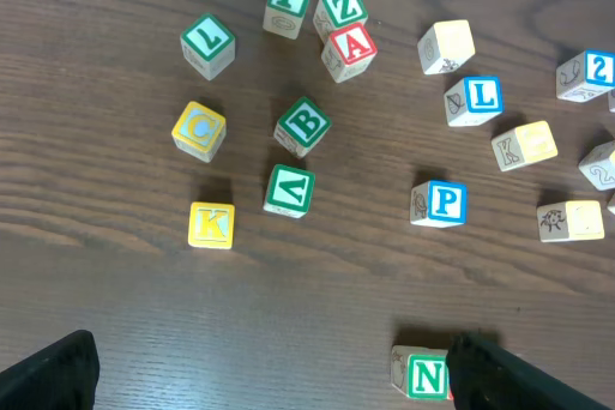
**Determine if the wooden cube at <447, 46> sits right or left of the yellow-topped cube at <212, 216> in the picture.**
right

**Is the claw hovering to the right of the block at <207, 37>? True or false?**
true

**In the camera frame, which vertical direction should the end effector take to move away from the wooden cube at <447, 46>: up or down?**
down

